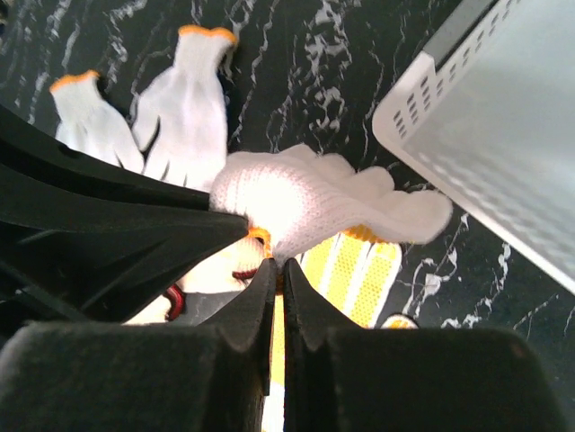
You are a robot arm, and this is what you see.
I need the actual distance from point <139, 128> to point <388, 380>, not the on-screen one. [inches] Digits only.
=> 17.6
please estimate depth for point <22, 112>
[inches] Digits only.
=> 19.8
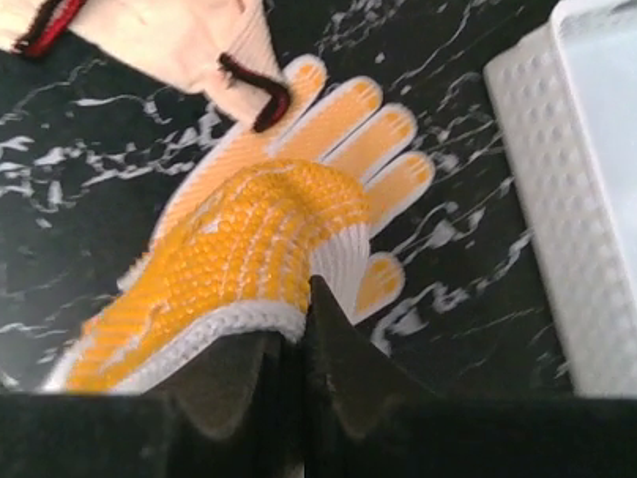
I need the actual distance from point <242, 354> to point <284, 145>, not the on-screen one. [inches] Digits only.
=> 11.2
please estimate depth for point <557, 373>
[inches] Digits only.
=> 17.3
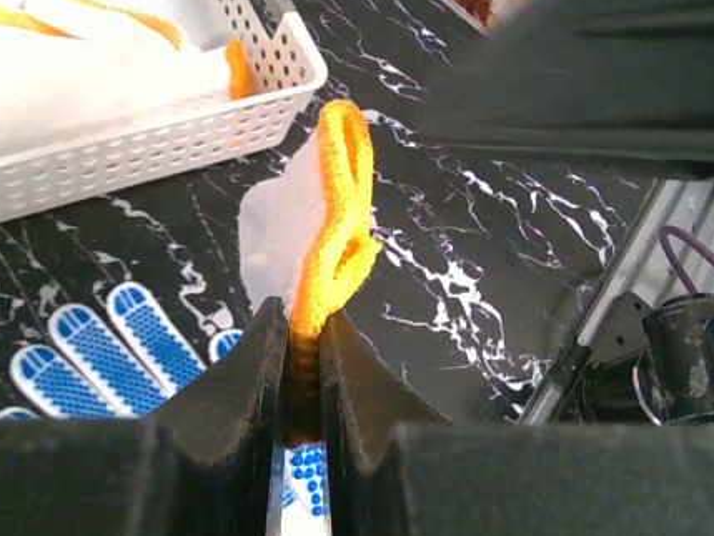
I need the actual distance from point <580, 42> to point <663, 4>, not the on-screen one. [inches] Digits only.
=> 0.6
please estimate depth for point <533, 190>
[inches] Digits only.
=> 22.5
